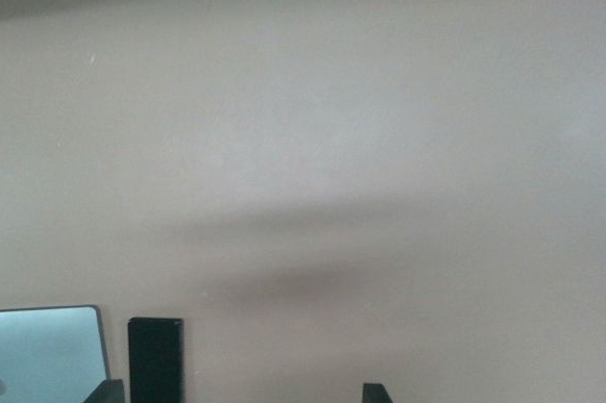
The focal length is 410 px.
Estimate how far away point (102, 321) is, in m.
0.535
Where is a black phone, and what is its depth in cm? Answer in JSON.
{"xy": [154, 337], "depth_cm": 52.6}
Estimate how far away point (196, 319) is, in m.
0.531
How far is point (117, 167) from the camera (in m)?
0.501
